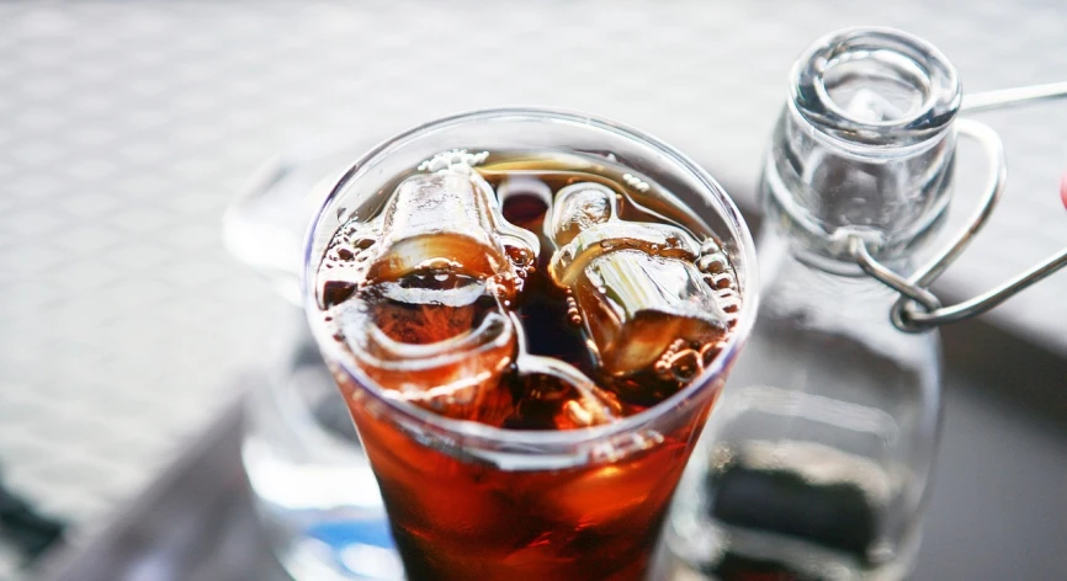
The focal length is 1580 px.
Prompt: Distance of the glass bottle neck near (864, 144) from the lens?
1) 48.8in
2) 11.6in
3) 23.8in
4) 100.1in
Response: 2

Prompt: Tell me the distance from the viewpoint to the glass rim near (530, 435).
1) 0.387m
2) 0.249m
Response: 2

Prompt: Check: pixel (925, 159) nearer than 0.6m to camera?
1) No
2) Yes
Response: 2

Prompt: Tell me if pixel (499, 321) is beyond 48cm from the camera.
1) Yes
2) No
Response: 2

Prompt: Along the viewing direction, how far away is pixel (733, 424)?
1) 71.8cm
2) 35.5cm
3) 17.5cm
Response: 2

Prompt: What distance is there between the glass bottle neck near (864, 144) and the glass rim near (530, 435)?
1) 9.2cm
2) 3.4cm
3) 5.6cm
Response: 1

